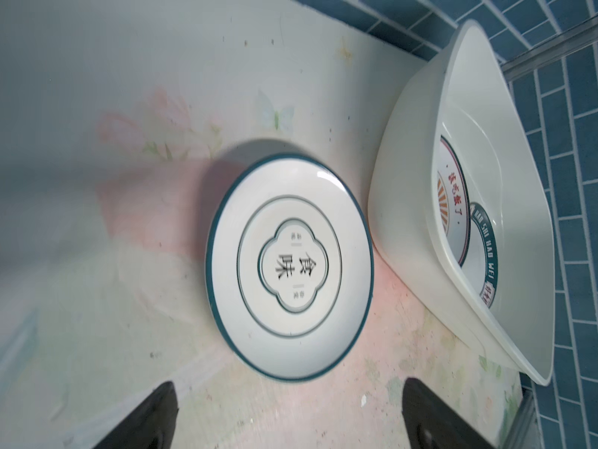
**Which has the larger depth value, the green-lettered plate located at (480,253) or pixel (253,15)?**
Looks like the green-lettered plate located at (480,253).

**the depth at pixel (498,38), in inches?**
It's roughly 17.8 in from the lens.

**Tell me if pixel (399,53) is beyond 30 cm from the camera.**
Yes.

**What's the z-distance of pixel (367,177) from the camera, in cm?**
I'd estimate 30.9 cm.

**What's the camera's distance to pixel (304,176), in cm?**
Looks like 23.8 cm.

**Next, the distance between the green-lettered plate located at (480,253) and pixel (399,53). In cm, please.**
Somewhere around 36.1 cm.

